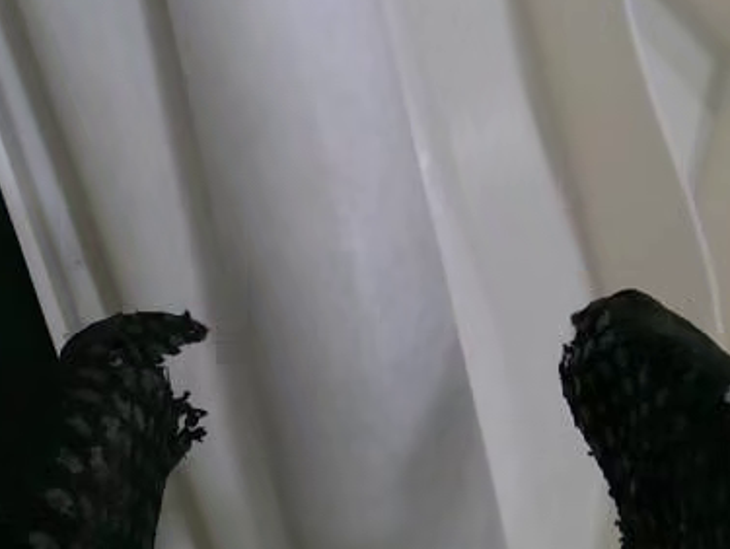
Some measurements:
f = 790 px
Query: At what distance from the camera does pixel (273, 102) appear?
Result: Roughly 0.101 m from the viewpoint.
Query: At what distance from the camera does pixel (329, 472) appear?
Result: Roughly 0.105 m from the viewpoint.
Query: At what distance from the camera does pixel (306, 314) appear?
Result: Roughly 0.101 m from the viewpoint.
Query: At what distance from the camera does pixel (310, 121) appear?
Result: Roughly 0.101 m from the viewpoint.
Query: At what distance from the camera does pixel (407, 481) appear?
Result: Roughly 0.103 m from the viewpoint.
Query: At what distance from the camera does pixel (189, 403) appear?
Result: Roughly 0.104 m from the viewpoint.
